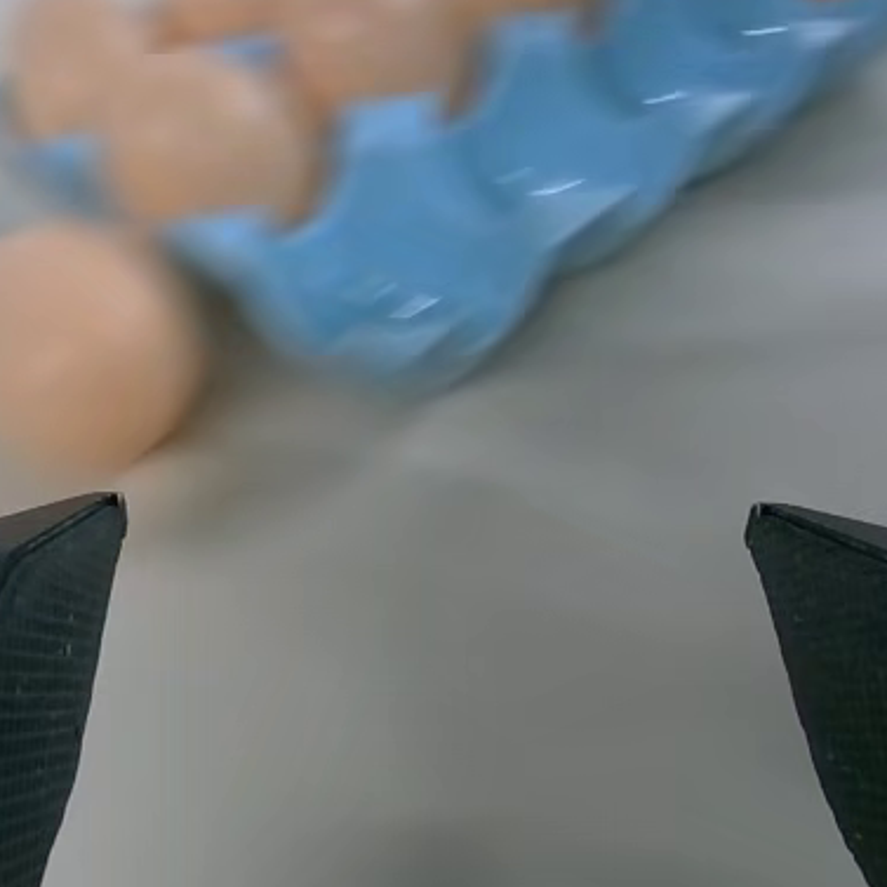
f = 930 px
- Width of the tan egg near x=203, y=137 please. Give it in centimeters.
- about 3.9 centimeters
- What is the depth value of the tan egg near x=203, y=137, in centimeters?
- about 16.7 centimeters
